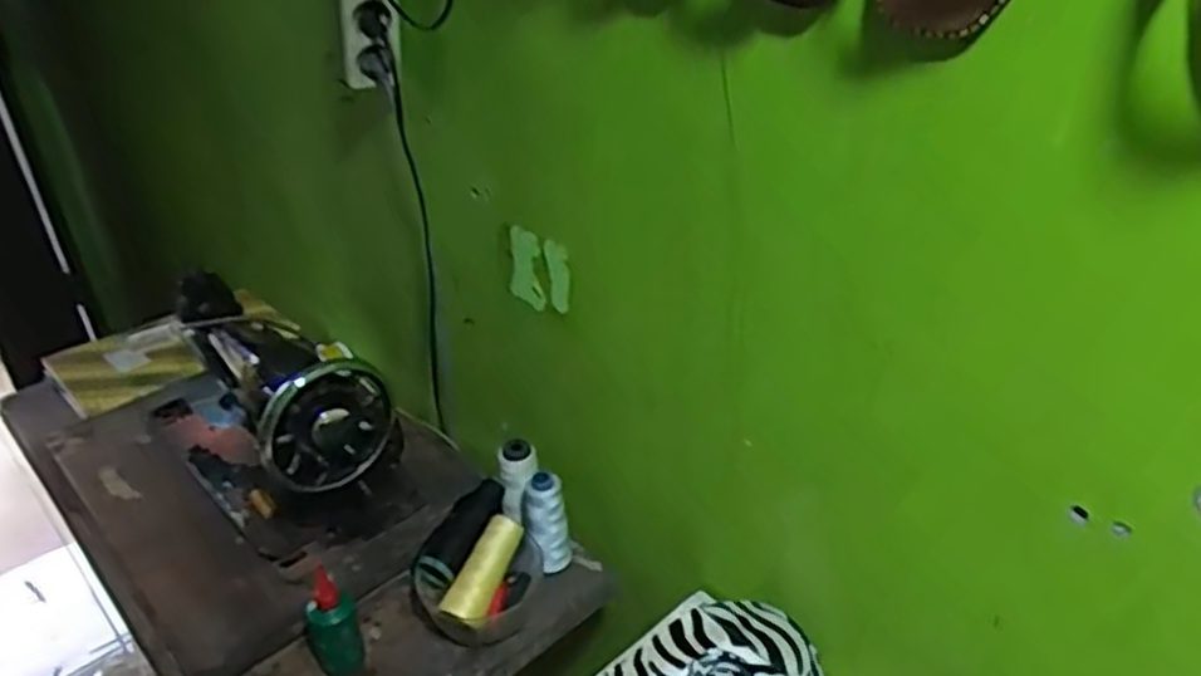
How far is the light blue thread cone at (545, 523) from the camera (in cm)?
89.3
